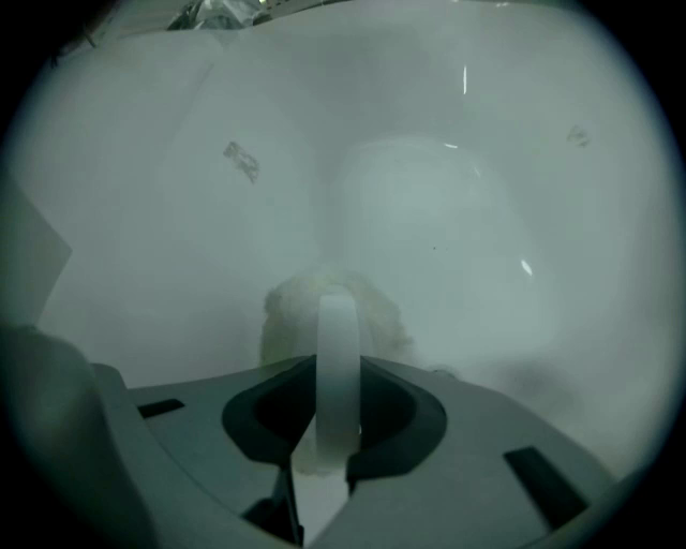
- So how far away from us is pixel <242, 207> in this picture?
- ~19.0 cm
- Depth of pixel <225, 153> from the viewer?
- ~15.5 cm
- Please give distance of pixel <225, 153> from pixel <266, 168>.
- ~7.6 cm
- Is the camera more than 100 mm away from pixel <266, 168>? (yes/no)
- Yes
